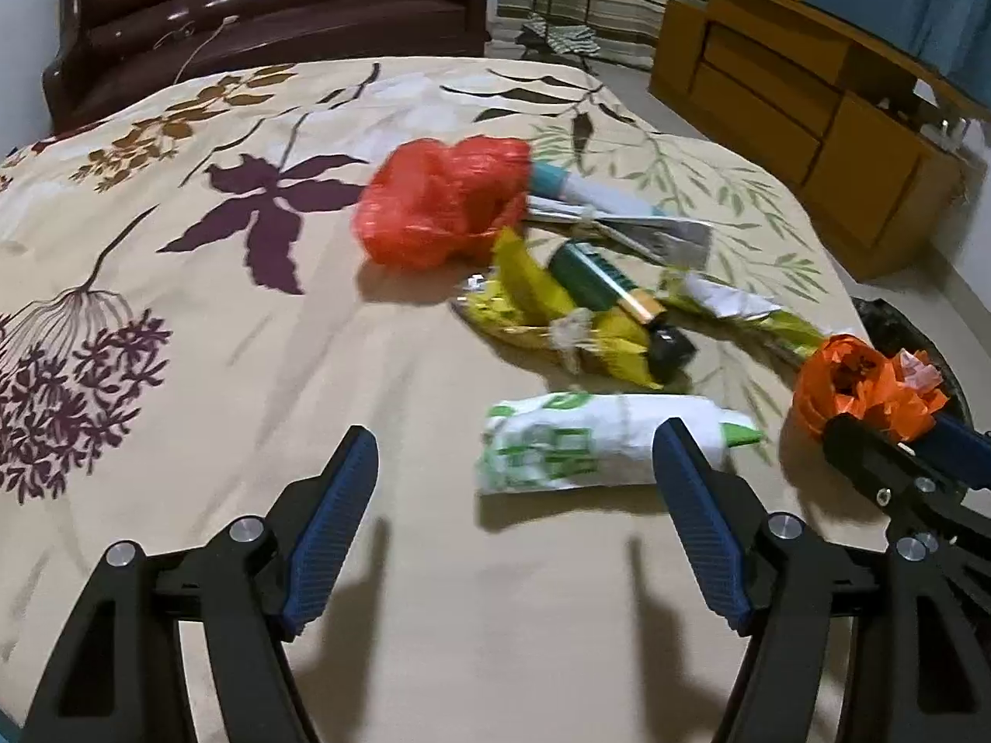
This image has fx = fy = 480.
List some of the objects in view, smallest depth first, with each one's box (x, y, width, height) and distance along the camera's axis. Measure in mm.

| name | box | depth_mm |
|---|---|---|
| white green tube | [478, 391, 284, 102] | 132 |
| yellow plastic wrapper | [659, 269, 169, 99] | 176 |
| yellow plastic wrapper | [452, 228, 210, 162] | 184 |
| green black marker | [548, 240, 148, 144] | 184 |
| red plastic bag | [353, 135, 177, 135] | 187 |
| black trash bin | [853, 297, 120, 131] | 374 |

